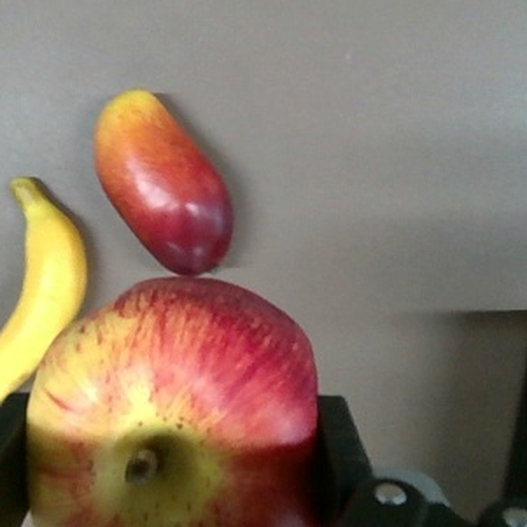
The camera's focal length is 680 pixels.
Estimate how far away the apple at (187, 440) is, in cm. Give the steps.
Actual size ≈ 5.9 cm
Opposite edges: (27, 440), (314, 440)
Size in pixels = 314 - 27 = 287 px
Distance = focal length · actual size / size in pixels = 680 · 5.9 / 287 = 14.0 cm
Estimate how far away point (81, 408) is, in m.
0.136
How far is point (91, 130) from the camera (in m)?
0.455
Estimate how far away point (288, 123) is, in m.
0.448
